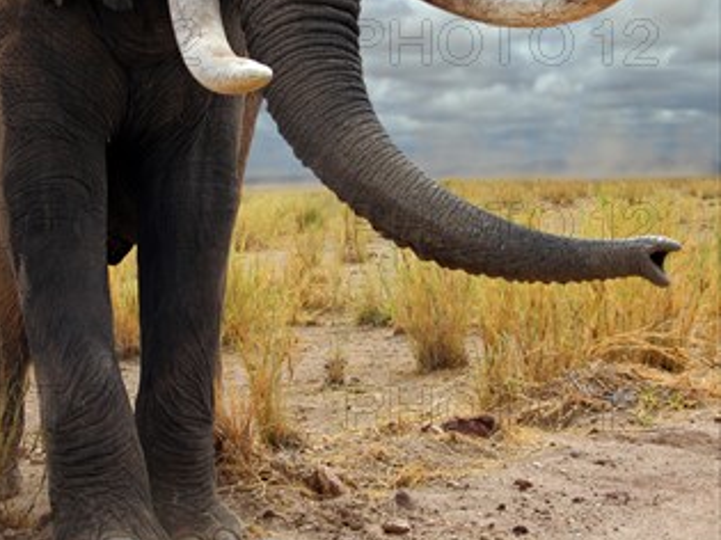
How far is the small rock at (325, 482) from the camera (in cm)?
562.9
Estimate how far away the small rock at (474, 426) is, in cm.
664.1
